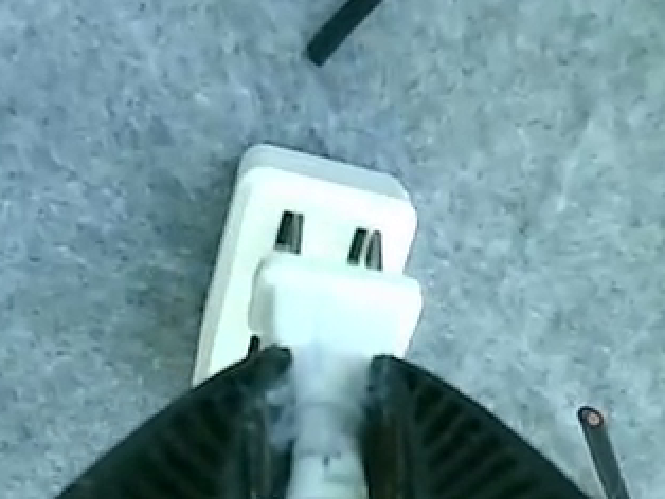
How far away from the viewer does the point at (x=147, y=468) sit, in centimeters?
In this image, the depth of the point at (x=147, y=468) is roughly 10.5 cm.
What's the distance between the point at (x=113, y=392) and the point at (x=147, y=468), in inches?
The straight-line distance between the point at (x=113, y=392) and the point at (x=147, y=468) is 3.1 in.
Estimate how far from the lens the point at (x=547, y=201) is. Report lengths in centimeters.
The point at (x=547, y=201) sits 17.2 cm from the camera.
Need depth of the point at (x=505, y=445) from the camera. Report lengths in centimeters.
The point at (x=505, y=445) has a depth from the camera of 10.9 cm.
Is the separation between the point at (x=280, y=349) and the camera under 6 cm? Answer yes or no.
No
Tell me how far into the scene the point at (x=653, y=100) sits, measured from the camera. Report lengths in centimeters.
The point at (x=653, y=100) lies at roughly 16.7 cm from the camera.
